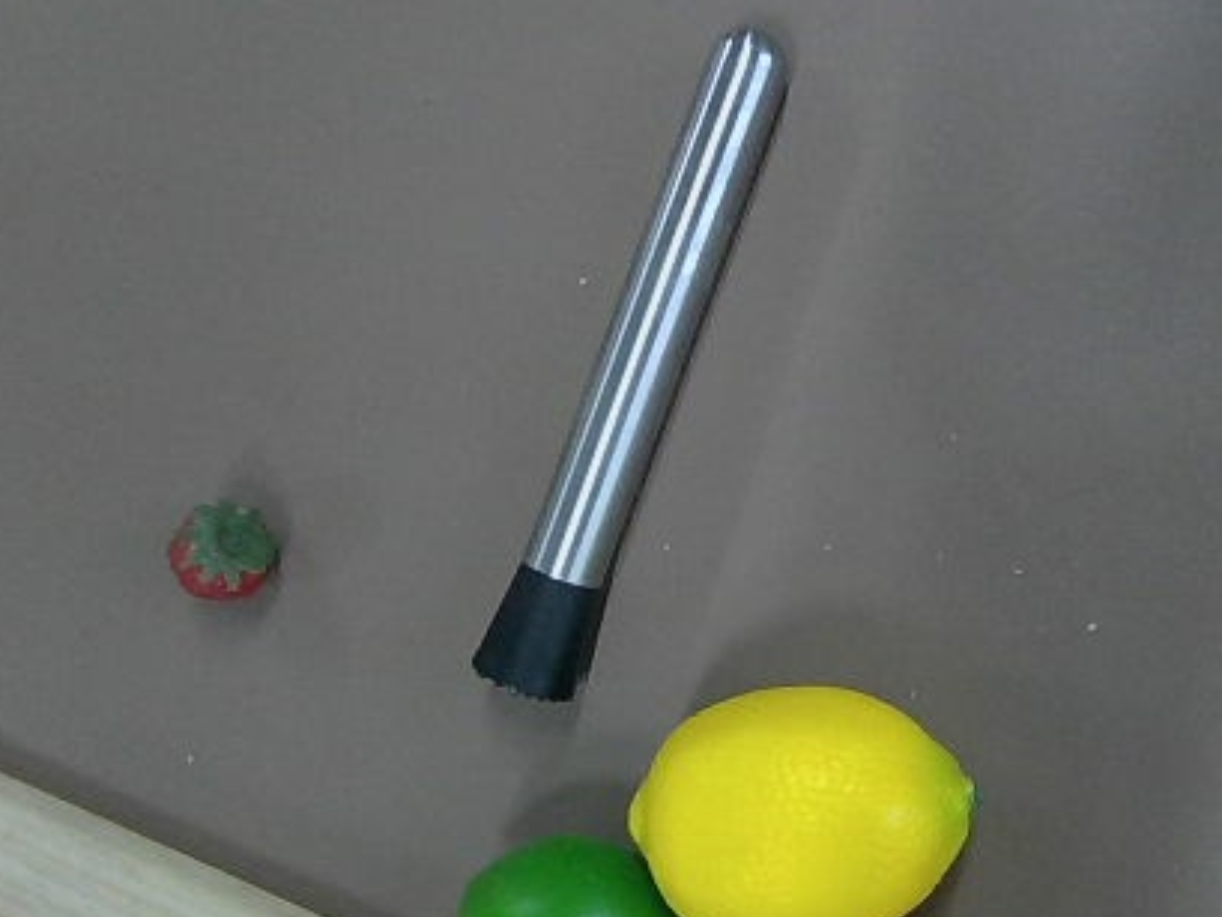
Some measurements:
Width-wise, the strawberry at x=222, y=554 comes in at 32 mm.
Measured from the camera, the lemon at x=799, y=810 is 344 mm away.
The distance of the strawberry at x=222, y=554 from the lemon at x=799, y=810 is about 210 mm.
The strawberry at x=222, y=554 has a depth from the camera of 438 mm.
